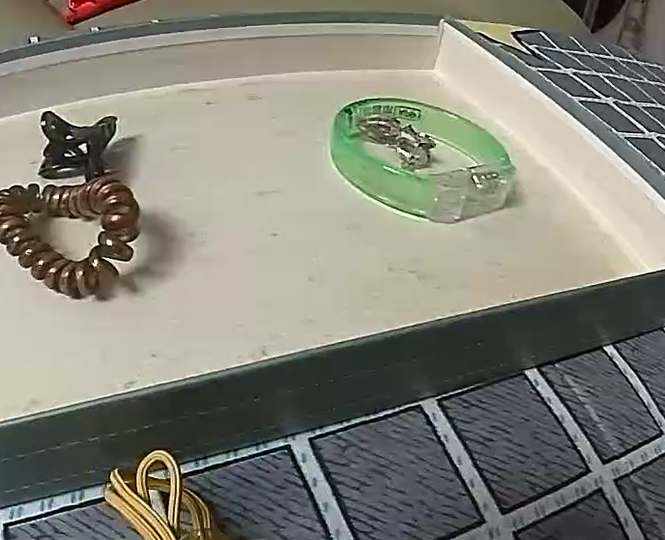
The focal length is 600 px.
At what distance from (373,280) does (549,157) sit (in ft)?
0.470

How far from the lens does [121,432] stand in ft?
0.371

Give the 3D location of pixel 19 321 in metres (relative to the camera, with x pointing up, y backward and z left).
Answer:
(-0.012, -0.154, 0.089)

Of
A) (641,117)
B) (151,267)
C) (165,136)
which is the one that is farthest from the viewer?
(641,117)

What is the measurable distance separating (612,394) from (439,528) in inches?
3.18

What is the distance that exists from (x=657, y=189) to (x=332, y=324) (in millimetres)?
158

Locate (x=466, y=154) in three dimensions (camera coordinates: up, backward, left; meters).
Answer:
(0.053, -0.260, -0.060)

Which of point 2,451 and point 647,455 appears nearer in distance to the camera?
point 2,451

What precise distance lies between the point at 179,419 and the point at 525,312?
8.9cm

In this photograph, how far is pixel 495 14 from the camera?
777 mm

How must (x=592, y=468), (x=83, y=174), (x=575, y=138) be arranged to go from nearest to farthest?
(x=592, y=468), (x=83, y=174), (x=575, y=138)

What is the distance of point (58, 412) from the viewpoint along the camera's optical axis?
3.96 inches

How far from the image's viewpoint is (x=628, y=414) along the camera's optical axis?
6.68 inches

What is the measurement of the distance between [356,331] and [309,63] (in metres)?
0.187

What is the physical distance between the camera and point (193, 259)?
18.3 cm

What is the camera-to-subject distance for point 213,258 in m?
0.184

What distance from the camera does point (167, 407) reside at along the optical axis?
0.371ft

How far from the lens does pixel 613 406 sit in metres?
0.171

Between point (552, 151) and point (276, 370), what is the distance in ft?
0.694

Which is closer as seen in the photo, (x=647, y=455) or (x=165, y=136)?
(x=647, y=455)

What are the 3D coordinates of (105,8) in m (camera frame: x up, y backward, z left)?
(0.356, -0.688, 0.268)

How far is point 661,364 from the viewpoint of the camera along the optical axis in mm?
191

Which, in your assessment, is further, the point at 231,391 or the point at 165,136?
the point at 165,136
